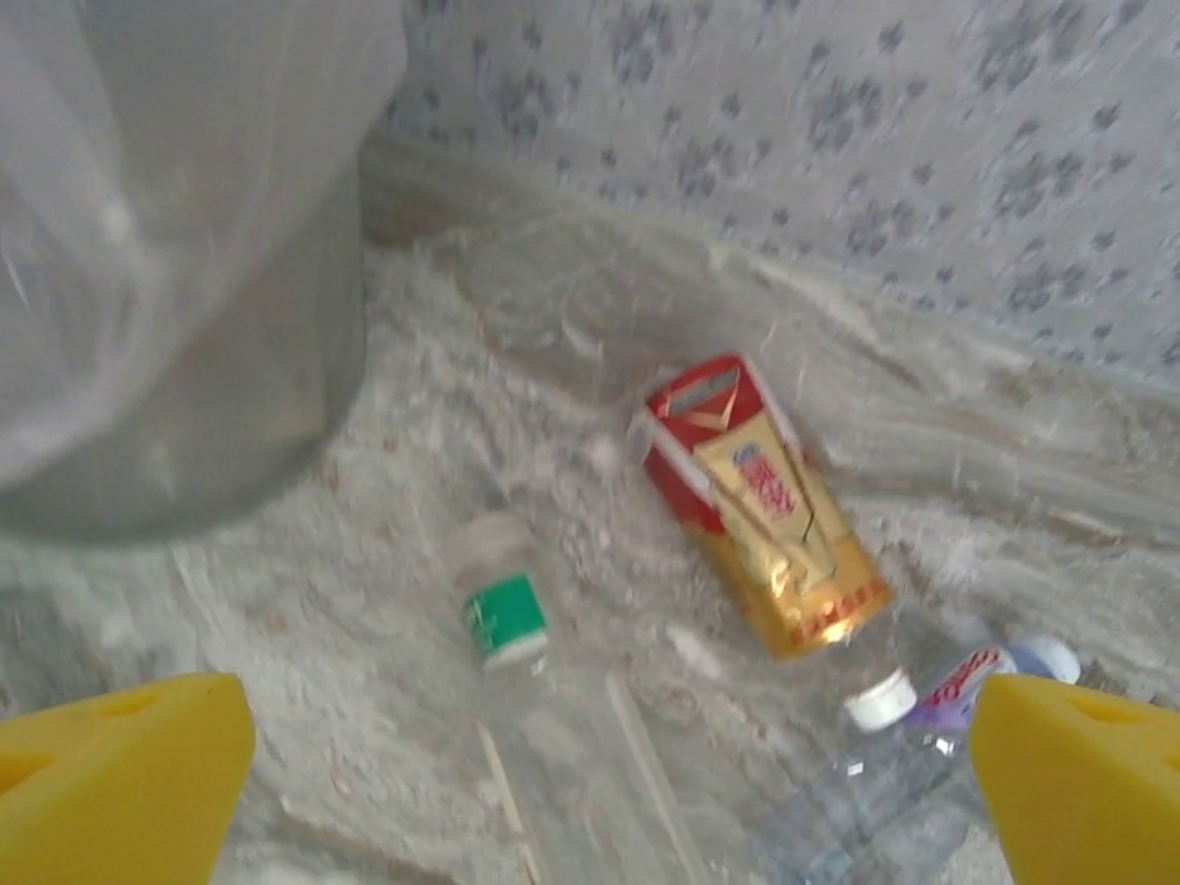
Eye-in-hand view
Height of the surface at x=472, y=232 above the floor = 0.000 m
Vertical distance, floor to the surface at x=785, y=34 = 0.129 m
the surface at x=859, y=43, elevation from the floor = 0.137 m
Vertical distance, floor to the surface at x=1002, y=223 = 0.068 m
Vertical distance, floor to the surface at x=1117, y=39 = 0.178 m
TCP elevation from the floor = 0.254 m
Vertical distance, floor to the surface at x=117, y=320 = 0.211 m
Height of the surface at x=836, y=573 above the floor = 0.064 m
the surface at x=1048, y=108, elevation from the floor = 0.140 m
